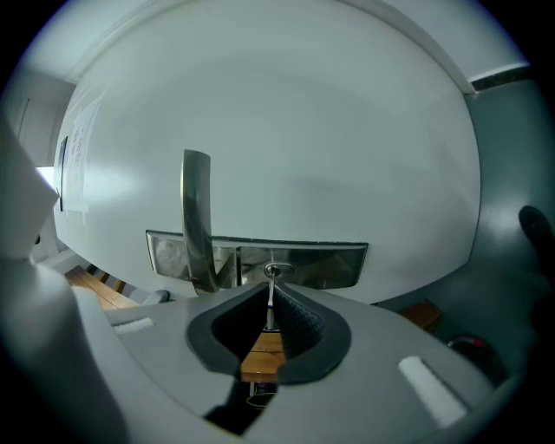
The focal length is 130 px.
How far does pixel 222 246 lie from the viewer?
15.4 centimetres

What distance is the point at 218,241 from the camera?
0.16m

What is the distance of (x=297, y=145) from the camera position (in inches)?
5.80

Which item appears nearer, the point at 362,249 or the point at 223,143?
the point at 223,143

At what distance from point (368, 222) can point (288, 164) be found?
0.14 m

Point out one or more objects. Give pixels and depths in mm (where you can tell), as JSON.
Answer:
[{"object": "handle", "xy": [197, 217], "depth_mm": 91}, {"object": "round keyhole", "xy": [274, 270]}, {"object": "thin metal key", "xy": [270, 297]}, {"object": "lock plate", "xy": [321, 265], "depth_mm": 169}]

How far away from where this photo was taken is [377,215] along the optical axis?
0.17m

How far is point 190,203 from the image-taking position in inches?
3.33

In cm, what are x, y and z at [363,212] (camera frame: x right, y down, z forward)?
(12.4, -1.1, 16.8)

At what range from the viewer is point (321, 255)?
166mm

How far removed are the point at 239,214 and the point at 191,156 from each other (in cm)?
8.9

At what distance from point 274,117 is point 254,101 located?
3.6cm

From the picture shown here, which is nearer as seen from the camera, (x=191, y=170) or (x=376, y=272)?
(x=191, y=170)

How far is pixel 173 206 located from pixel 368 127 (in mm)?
295

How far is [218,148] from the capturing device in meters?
0.14

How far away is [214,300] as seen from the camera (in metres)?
0.07

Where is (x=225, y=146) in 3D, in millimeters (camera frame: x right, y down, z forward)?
(-63, -88, 141)

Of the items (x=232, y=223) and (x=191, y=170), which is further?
(x=232, y=223)
